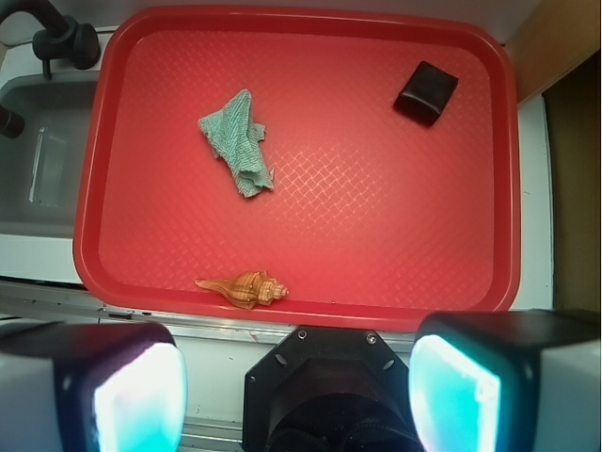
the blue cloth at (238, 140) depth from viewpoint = 10.8 in
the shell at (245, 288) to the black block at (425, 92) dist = 9.7 in
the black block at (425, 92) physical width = 1.6 in
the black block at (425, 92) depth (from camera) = 11.2 in
